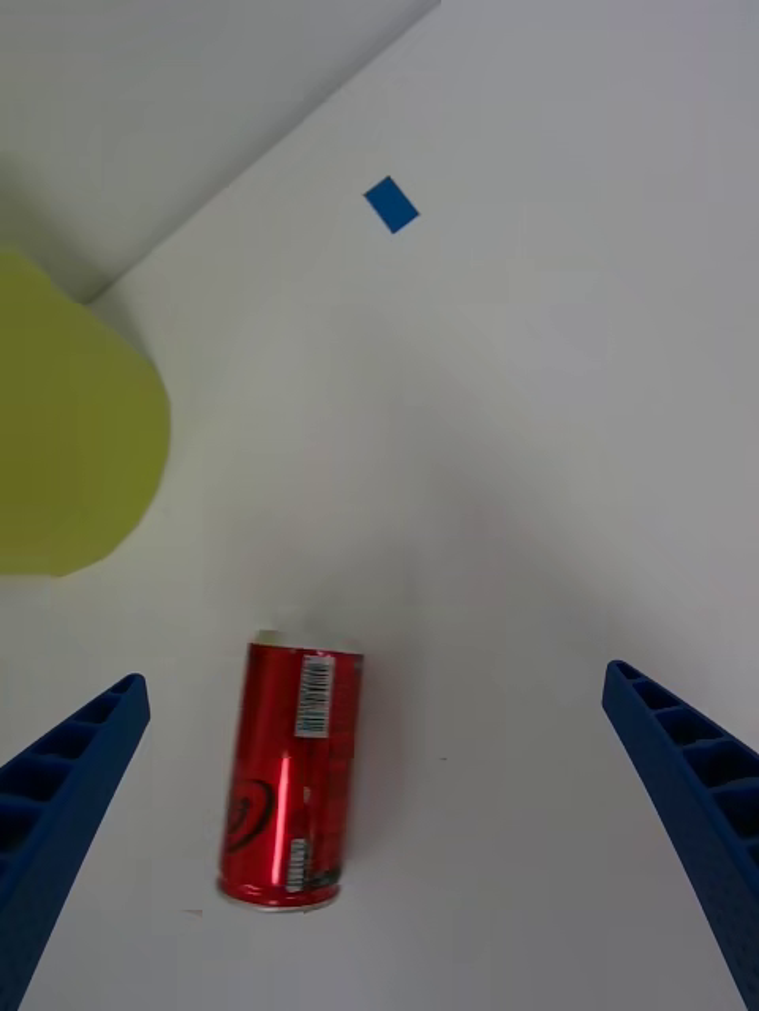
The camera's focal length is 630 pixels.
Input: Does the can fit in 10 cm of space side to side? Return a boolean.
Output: true
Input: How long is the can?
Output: 10.0 cm
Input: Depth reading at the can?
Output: 24.6 cm
